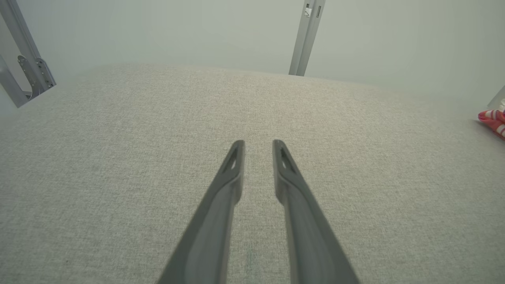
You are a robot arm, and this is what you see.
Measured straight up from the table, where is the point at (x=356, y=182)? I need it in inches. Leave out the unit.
0.0
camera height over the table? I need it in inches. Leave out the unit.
6.9
